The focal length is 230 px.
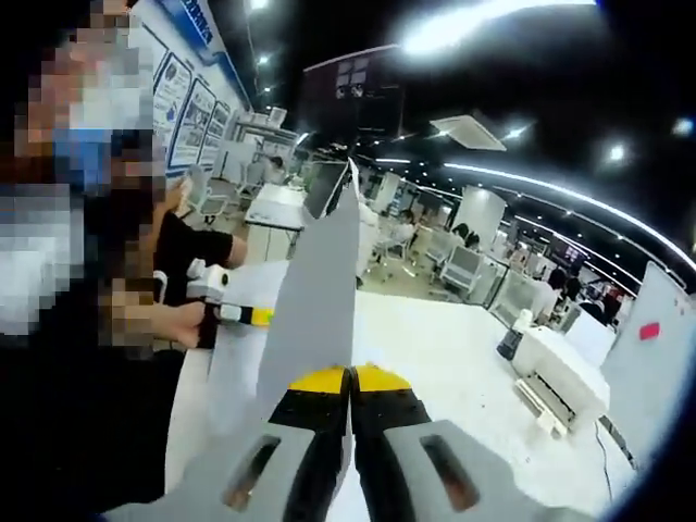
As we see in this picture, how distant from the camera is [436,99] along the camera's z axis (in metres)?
2.277

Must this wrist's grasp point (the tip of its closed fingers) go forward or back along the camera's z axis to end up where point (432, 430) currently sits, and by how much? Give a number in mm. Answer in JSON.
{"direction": "back", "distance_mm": 75}

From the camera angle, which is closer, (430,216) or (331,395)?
(331,395)

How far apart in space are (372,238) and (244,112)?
3.958 meters

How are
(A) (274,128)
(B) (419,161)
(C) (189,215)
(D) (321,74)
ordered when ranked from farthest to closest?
1. (B) (419,161)
2. (A) (274,128)
3. (C) (189,215)
4. (D) (321,74)

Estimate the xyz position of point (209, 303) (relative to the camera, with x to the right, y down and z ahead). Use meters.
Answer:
(-0.223, 0.064, 0.314)

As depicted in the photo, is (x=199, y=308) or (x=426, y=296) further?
(x=426, y=296)

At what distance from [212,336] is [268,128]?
4649mm

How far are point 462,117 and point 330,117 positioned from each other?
2387mm

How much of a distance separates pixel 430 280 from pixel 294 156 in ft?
11.455

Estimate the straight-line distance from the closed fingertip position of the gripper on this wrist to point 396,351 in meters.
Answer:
0.430

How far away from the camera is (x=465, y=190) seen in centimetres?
467.6

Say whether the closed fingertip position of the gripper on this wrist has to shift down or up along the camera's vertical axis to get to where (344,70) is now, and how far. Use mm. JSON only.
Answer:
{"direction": "up", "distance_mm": 780}

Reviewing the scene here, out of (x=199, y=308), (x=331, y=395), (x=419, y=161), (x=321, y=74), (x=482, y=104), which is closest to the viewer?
(x=331, y=395)

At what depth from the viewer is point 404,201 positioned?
16.222ft

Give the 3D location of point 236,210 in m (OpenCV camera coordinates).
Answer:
(-1.865, -0.889, 3.408)

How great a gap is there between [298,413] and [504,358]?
817 millimetres

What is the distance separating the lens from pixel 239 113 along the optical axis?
352.1cm

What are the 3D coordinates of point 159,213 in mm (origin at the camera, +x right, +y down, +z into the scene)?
(-725, -192, 637)

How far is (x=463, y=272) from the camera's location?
2652 mm

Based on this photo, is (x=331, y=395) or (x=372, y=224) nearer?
(x=331, y=395)

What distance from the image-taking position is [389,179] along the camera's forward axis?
4.856 meters

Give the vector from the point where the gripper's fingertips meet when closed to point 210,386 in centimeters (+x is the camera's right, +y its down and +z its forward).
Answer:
(-22.3, 13.2, 13.9)

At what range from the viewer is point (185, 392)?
23.4 cm

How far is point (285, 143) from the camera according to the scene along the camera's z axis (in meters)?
4.006

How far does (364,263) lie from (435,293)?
5.032 feet

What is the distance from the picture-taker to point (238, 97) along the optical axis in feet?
9.750
